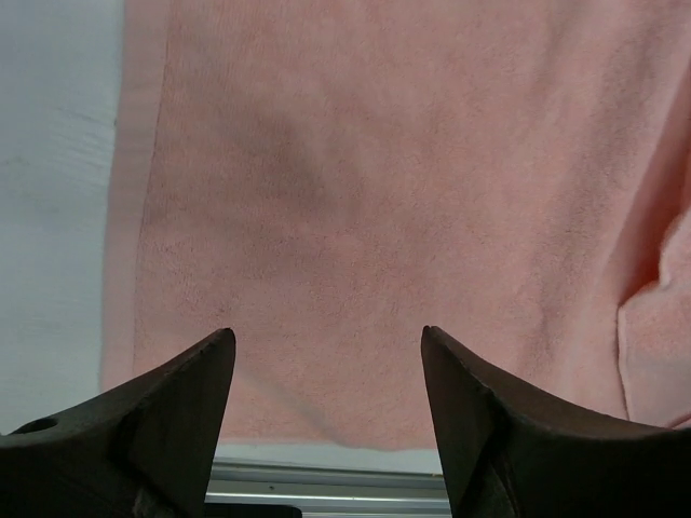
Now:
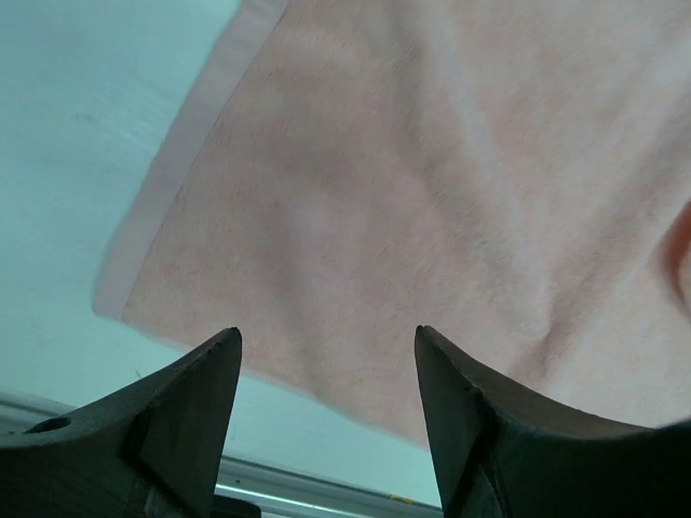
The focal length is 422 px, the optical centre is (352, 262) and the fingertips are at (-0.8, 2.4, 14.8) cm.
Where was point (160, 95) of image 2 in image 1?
[89, 122]
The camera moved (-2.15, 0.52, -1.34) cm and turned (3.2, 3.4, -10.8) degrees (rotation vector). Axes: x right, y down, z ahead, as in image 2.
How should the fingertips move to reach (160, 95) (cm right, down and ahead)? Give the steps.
In image 1: (89, 122)
Lens distortion: small
Without the rotation = (89, 122) rotated by (-3.2, -3.4, 10.8) degrees = (89, 93)
Disparity in x = 89 - 160 = -71 px
Pixels from centre = 89 - 352 = -263 px
Depth = (focal length · move right - pixels from centre · move ahead) / disparity = (422 · (-2.15) - (-263) · (-1.34)) / (-71) = (-907.3 - 352.42) / (-71) = -1259.72 / (-71) = 17.7 cm
Right of the camera ≈ -8.2 cm
Down from the camera ≈ -7.1 cm
From the fingertips = (right, down, depth) - fingertips = (-8.2, -7.1, 17.7) - (-0.8, 2.4, 14.8) = (-7.4, -9.5, 2.9) cm
Between the fingers? no
